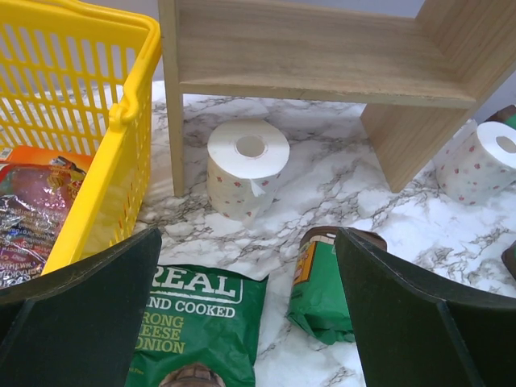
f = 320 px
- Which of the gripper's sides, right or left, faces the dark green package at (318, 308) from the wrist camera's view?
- right
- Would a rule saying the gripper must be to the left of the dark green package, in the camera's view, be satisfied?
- yes
